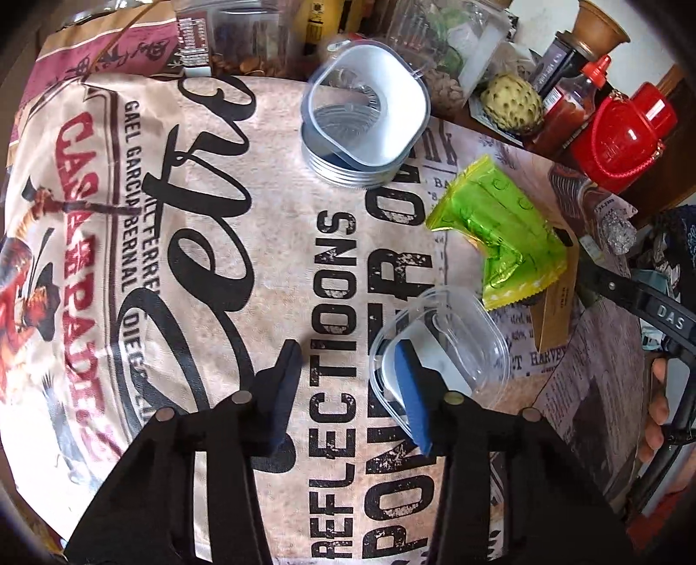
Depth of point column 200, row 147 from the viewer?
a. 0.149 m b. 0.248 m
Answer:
a. 0.149 m
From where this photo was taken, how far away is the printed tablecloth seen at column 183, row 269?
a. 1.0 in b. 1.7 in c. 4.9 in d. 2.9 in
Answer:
c. 4.9 in
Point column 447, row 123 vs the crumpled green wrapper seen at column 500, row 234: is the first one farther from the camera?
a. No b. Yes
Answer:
b. Yes
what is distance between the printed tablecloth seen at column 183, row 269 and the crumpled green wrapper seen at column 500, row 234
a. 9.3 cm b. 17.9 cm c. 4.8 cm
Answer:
b. 17.9 cm
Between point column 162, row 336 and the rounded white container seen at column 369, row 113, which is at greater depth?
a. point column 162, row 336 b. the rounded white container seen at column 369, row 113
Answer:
b. the rounded white container seen at column 369, row 113
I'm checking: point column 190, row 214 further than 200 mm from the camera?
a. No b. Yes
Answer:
a. No
